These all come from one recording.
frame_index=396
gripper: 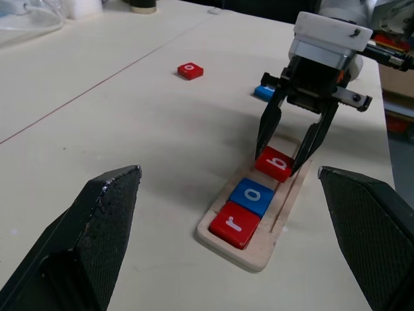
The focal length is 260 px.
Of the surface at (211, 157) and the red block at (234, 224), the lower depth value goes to the red block at (234, 224).
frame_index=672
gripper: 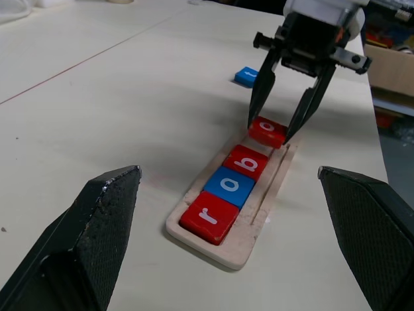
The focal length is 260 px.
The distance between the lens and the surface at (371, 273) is 7 cm.
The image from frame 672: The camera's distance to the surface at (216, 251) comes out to 16 cm.
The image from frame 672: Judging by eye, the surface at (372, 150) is 27 cm from the camera.
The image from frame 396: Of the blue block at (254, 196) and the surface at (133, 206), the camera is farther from the blue block at (254, 196).
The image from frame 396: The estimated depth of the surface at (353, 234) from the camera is 8 cm.
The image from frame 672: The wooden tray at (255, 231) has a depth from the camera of 18 cm.
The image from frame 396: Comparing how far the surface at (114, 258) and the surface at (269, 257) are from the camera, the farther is the surface at (269, 257).
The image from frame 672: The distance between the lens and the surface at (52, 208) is 18 cm.
